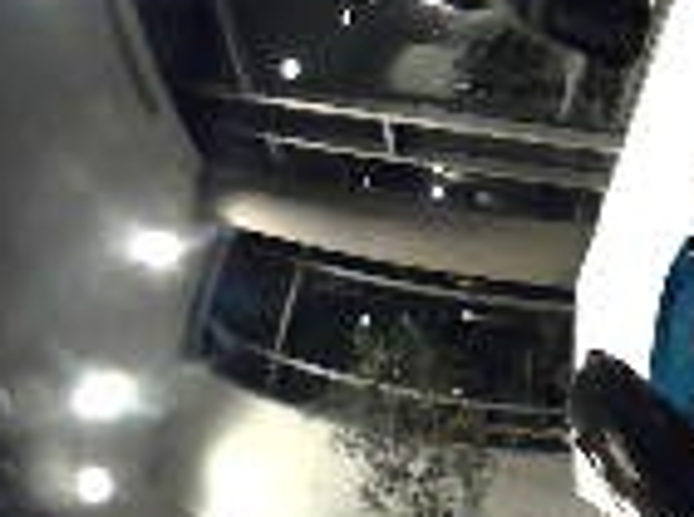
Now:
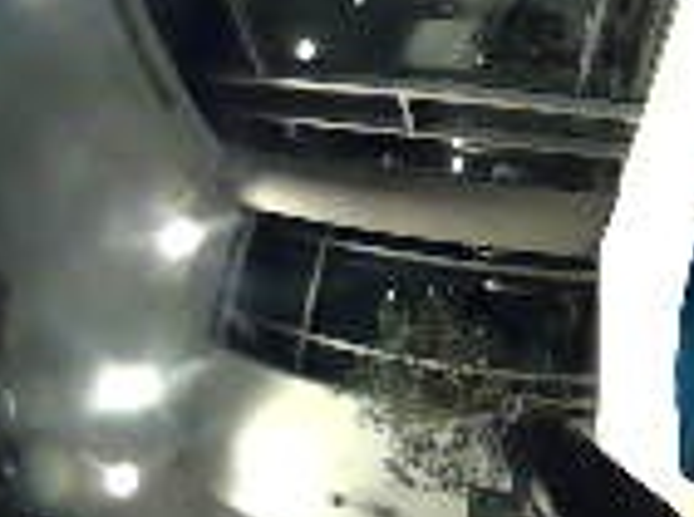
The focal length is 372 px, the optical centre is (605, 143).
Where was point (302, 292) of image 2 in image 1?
[278, 314]
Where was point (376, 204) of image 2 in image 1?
[356, 228]
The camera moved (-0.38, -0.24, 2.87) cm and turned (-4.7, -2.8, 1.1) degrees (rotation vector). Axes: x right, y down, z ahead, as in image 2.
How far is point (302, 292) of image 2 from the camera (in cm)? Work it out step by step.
Match in image 1: (278, 314)
Lens distortion: too large to triangulate
Depth ≈ 314.6 cm
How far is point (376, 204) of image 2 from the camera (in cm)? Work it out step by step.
Match in image 1: (356, 228)
Lens distortion: too large to triangulate
Depth ≈ 295.6 cm
